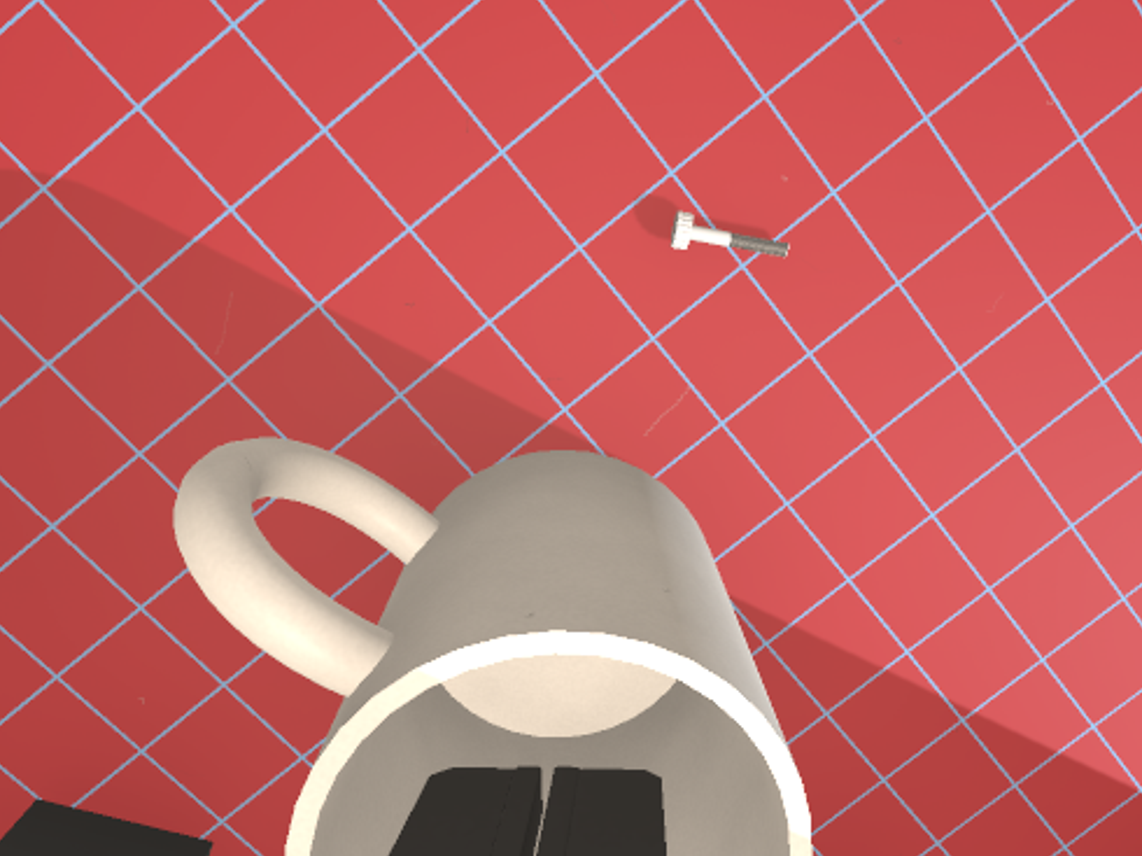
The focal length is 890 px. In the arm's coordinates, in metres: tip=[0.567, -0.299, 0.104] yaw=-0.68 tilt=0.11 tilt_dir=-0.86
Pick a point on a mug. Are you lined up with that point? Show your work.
Mug: pixel (497, 598)
Going straight down, the gripper lands at: (561, 442)
Gap right in the picture ≈ -0.008 m
Gap up in the picture ≈ -0.001 m
Picture right, in the arm's axes = (cos(yaw), sin(yaw)) = (cos(-0.68), sin(-0.68)) = (0.778, -0.629)
Picture up, in the arm's axes = (-sin(yaw), cos(yaw)) = (0.629, 0.778)
Move = gap right · picture right + gap up · picture up = -0.008 · (0.778, -0.629) + (-0.001) · (0.629, 0.778) = (-0.007, 0.004) m
Target = tip + move = (0.567, -0.299) + (-0.007, 0.004) = (0.560, -0.295) m
Distance to move = √((-0.007)² + 0.004²) = 0.008 m
Lined up (within 0.02 m)? 0.008 < 0.02, so yes
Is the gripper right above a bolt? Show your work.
Bolt: pixel (716, 236)
Going straight down, the gripper lands at: (561, 442)
Gap right in the picture ≈ 0.031 m
Gap up in the picture ≈ 0.043 m
Picture right, in the arm's axes = (cos(yaw), sin(yaw)) = (cos(-0.68), sin(-0.68)) = (0.778, -0.629)
Picture up, in the arm's axes = (-sin(yaw), cos(yaw)) = (0.629, 0.778)
Move = gap right · picture right + gap up · picture up = 0.031 · (0.778, -0.629) + 0.043 · (0.629, 0.778) = (0.051, 0.014) m
Target = tip + move = (0.567, -0.299) + (0.051, 0.014) = (0.618, -0.285) m
Distance to move = √(0.051² + 0.014²) = 0.053 m
Lined up (within 0.02 m)? 0.053 ≥ 0.02, so no
